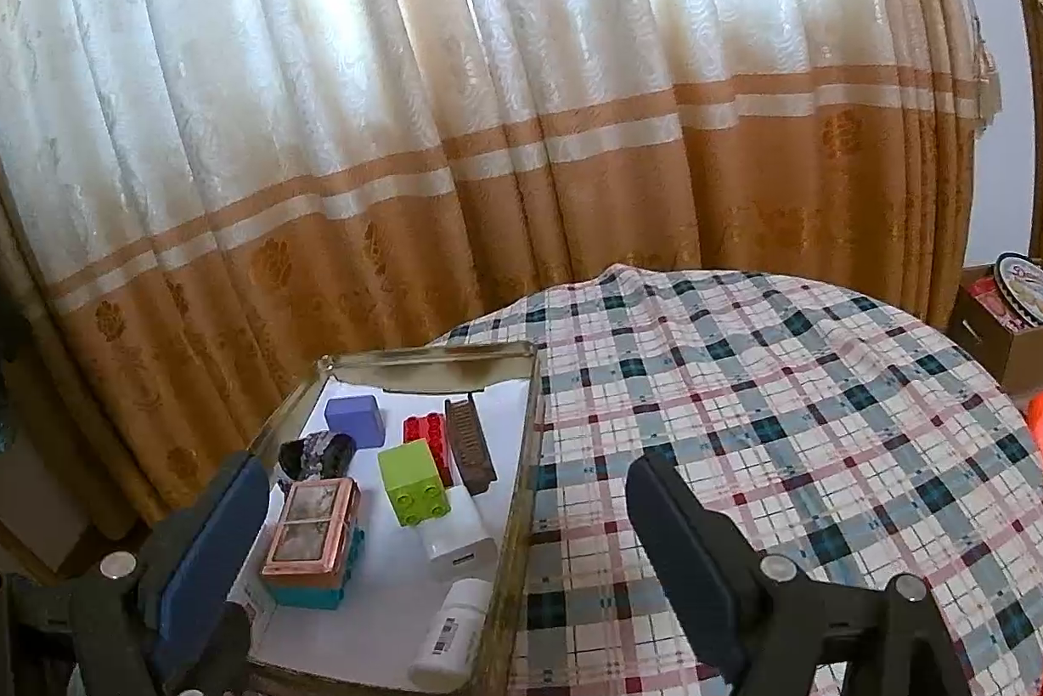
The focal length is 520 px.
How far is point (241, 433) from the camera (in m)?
0.94
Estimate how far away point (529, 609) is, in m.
0.25
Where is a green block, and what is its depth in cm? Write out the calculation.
Location: (413, 483)
Edge pixels: (387, 491), (438, 474)
Size in pixels = √((438 − 387)² + (491 − 474)²) = 54 px
Real size ≈ 3.0 cm
Distance from the camera = focal length × real size / size in pixels = 520 × 3.0 / 54 = 28.9 cm
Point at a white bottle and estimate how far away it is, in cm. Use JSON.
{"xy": [441, 667], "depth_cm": 18.0}
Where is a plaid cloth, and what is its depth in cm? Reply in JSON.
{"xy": [814, 414], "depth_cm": 29.8}
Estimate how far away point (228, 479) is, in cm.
9.7
